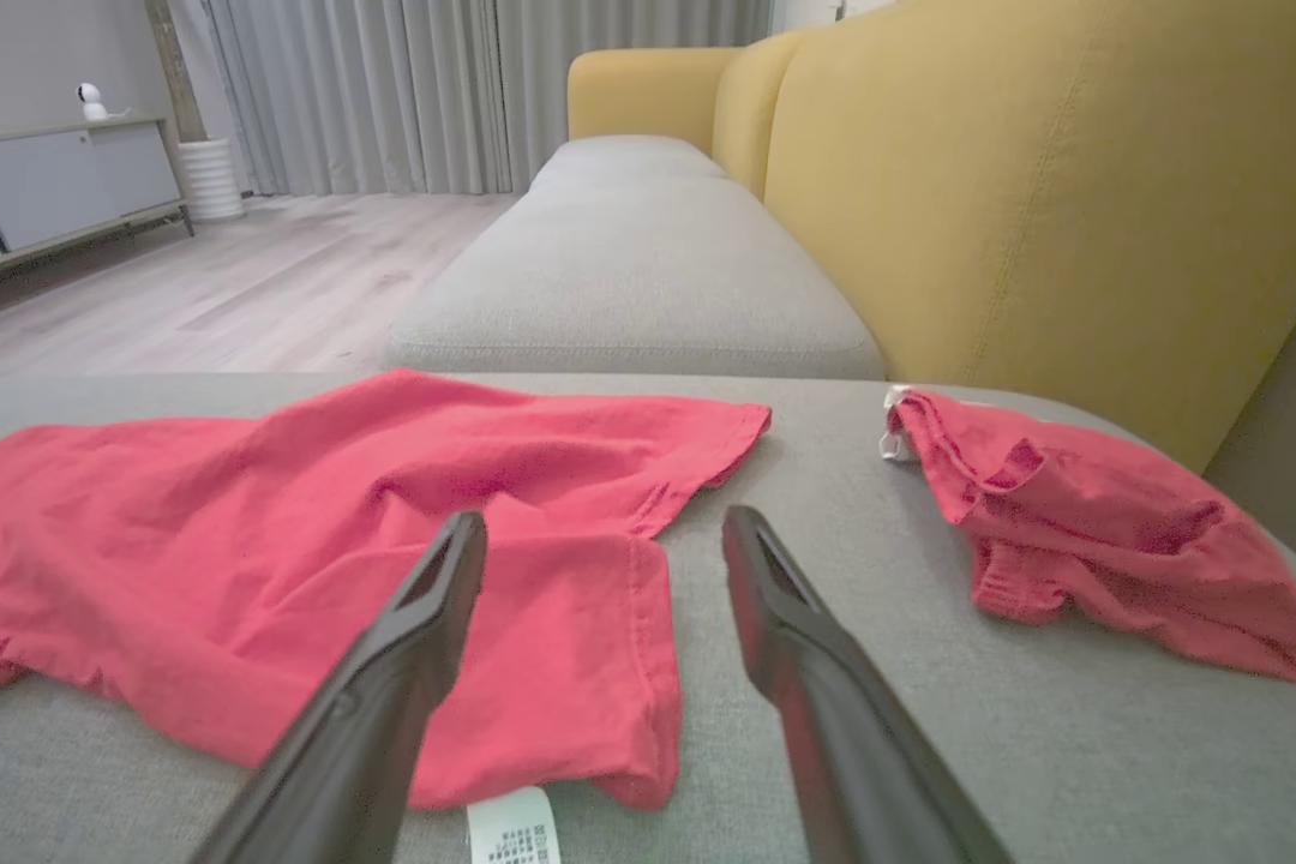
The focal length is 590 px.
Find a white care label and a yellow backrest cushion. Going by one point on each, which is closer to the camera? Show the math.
White care label: pixel (513, 823), depth ~ 17.5 cm
Yellow backrest cushion: pixel (1067, 166), depth ~ 44.9 cm
Compare the depths: 17.5 < 44.9
Closer: white care label
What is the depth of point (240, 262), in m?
2.25
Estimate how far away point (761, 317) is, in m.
0.62
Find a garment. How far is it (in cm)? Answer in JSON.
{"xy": [160, 559], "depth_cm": 24.7}
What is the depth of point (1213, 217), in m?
0.44
